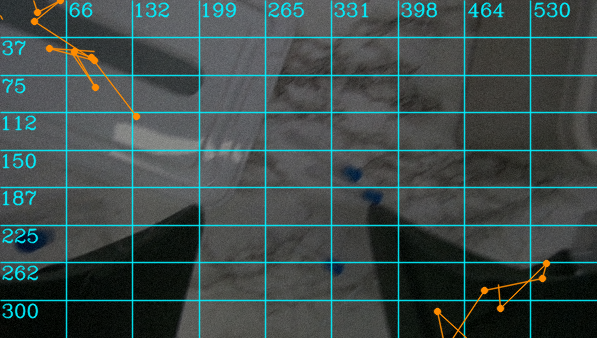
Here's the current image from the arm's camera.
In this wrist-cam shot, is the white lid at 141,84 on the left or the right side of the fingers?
Left.

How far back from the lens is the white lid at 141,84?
0.26 metres.

